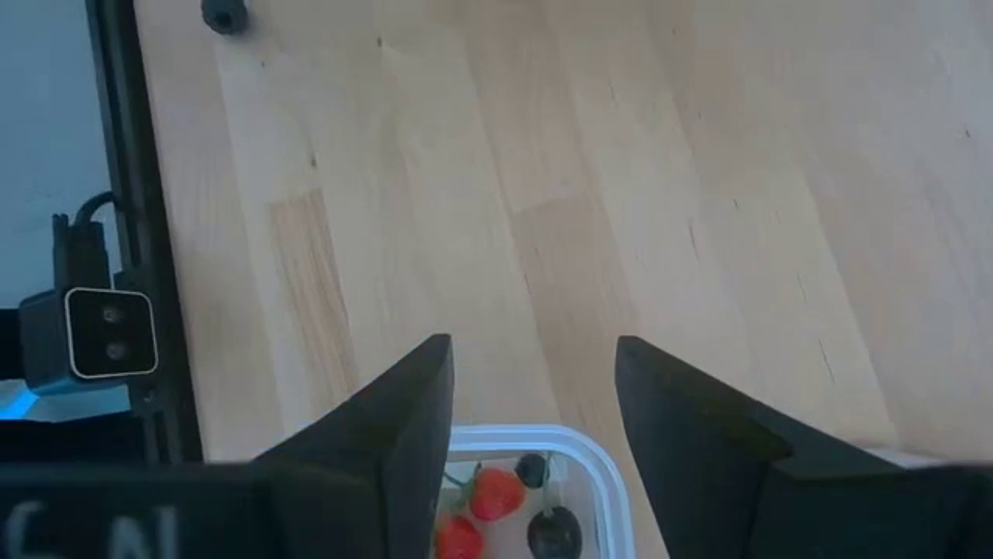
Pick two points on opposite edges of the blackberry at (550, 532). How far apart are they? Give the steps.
Real span ≈ 2.3 cm
Opposite edges: (528, 532), (581, 532)
Span in the image = 581 − 528 = 53 px
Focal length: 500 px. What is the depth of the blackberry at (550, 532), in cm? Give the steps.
Distance from the camera = focal length × real span ÷ span in the image = 500 × 2.3 ÷ 53 = 21.7 cm
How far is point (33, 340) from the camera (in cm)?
21.9
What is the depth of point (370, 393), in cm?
7.6
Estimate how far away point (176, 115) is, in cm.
28.9
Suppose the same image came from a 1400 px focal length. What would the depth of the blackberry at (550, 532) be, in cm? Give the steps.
Distance from the camera = focal length × real span ÷ span in the image = 1400 × 2.3 ÷ 53 = 60.8 cm
